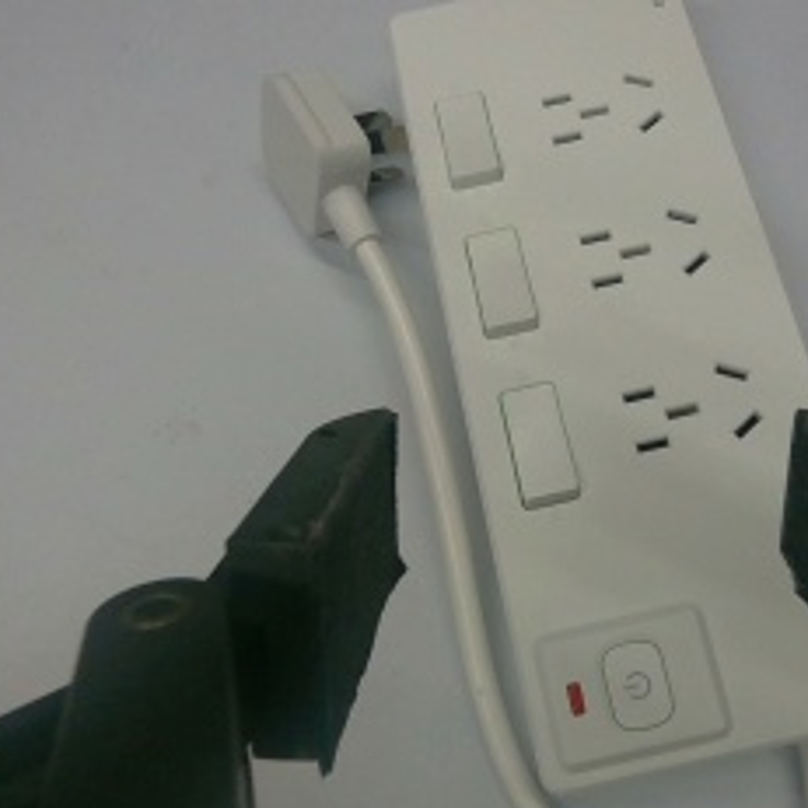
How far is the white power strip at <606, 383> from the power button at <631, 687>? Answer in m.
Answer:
~0.07 m.
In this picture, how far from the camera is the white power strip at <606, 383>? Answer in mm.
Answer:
~185 mm.
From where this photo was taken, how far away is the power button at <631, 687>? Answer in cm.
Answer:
~16 cm.
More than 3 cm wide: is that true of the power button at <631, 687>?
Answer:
No.
